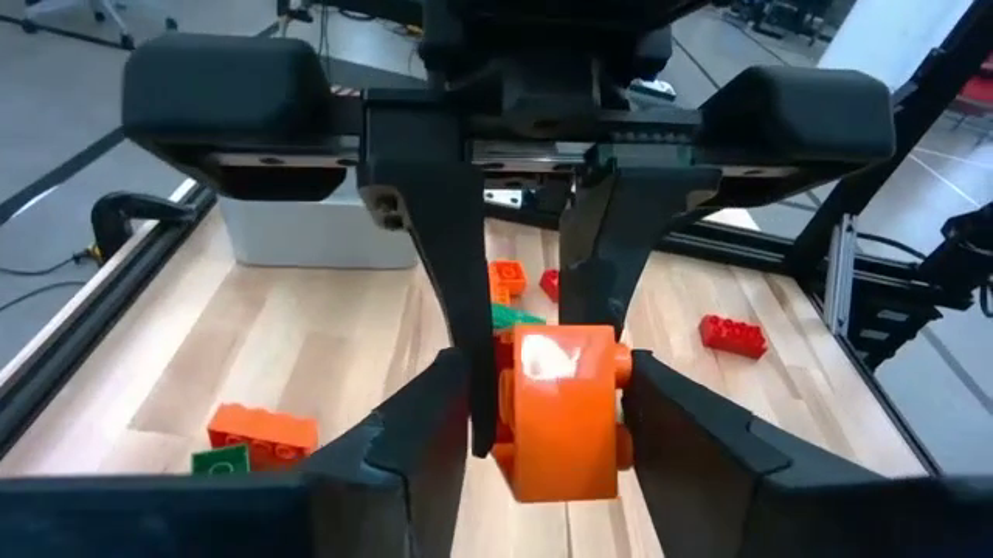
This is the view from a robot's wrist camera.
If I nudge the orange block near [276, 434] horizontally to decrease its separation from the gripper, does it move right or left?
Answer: right
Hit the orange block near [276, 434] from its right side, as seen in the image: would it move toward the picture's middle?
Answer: no
